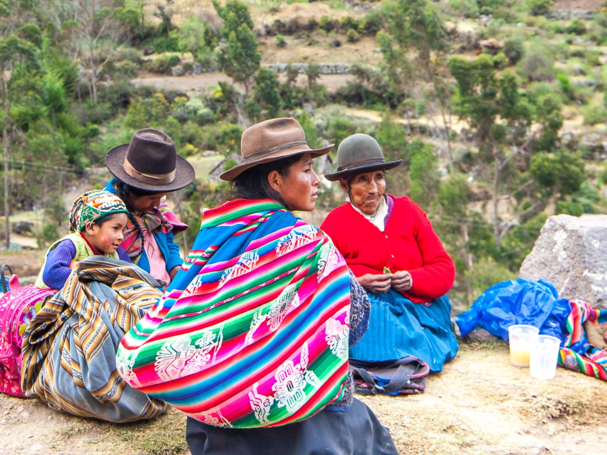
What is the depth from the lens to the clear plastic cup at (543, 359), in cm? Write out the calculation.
Edge pixels: (546, 334), (539, 379)
Physical size across the line of sight ≈ 25.8 cm
Apparent size = sqrt((546 - 539)^2 + (379 - 334)^2) = 46 px
Focal length ≈ 630 px
Distance = focal length * physical size / apparent size = 630 * 25.8 / 46 = 353.3 cm
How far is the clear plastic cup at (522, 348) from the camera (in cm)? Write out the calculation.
Edge pixels: (523, 324), (523, 367)
Physical size across the line of sight ≈ 25.9 cm
Apparent size = 367 - 324 = 43 px
Distance = focal length * physical size / apparent size = 630 * 25.9 / 43 = 379.5 cm
